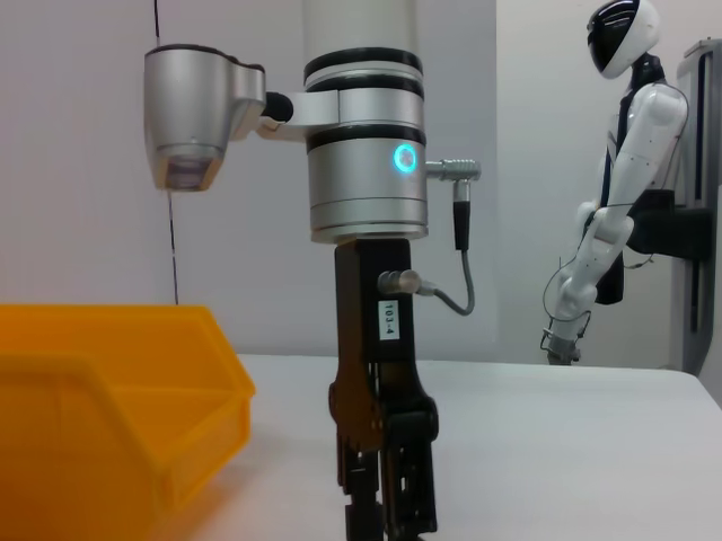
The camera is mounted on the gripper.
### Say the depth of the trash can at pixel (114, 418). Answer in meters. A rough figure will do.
It's about 0.36 meters away.

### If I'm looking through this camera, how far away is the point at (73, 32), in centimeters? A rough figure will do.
I'd say 84 centimeters.

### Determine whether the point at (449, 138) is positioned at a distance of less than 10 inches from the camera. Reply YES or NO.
NO

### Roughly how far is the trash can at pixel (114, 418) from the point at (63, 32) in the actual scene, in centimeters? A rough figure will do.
About 65 centimeters apart.

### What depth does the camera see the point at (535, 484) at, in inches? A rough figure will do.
The depth is 18 inches.

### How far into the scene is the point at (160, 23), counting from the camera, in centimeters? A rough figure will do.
Somewhere near 83 centimeters.

